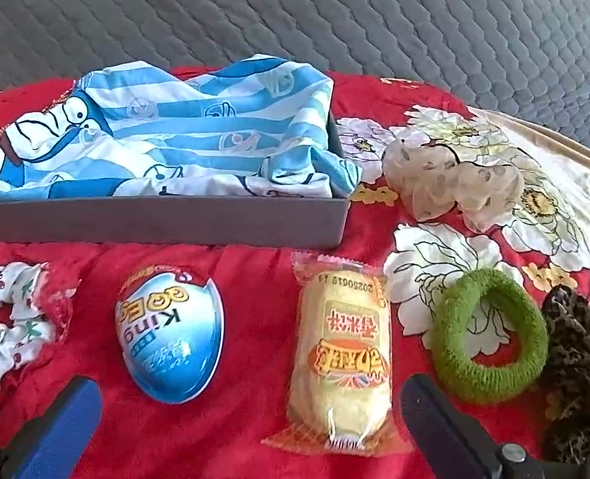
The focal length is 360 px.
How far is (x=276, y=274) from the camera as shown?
0.676ft

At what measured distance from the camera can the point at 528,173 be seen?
1.064 ft

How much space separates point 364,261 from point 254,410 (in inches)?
4.38

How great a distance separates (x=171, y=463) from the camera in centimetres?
11.8

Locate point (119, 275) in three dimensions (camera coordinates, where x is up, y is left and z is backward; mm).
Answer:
(-20, 103, -194)

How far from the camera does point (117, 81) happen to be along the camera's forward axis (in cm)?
33.7

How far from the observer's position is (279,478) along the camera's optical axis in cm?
12.0

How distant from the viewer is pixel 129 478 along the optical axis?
0.362 ft

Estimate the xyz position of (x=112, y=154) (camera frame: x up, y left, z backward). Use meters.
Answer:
(0.072, 0.145, -0.259)

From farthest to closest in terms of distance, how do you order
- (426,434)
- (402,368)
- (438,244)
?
(438,244) → (402,368) → (426,434)

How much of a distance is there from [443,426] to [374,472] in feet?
0.219

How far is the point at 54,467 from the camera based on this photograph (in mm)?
61

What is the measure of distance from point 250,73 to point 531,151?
48.5 centimetres

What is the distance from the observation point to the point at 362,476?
123mm

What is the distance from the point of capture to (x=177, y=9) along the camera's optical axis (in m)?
0.544

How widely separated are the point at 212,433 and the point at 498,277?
0.580 ft

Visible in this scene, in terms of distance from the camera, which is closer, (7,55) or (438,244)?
(438,244)

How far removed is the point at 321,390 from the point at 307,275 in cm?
6.2

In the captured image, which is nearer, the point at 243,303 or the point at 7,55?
the point at 243,303

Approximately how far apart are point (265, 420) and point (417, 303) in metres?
0.108

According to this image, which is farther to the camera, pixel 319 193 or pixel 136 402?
pixel 319 193

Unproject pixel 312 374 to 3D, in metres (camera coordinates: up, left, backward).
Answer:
(-0.053, -0.008, -0.136)

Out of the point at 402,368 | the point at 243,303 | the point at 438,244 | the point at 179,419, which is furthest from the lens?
the point at 438,244
